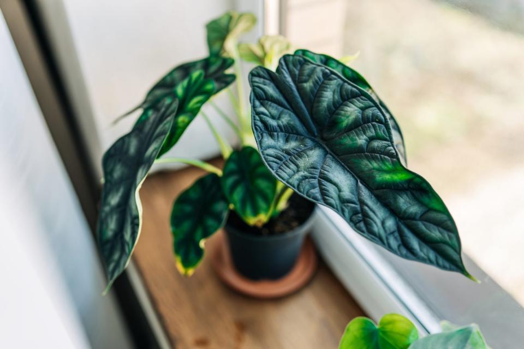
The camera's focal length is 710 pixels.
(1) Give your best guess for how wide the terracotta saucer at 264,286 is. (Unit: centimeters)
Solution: around 13.6 centimeters
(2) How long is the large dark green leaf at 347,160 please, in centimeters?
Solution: around 25.5 centimeters
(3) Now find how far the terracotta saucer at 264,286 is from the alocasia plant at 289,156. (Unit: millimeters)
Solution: around 387 millimeters
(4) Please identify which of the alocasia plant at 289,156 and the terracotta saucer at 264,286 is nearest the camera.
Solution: the alocasia plant
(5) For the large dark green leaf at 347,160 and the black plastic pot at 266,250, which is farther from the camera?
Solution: the black plastic pot
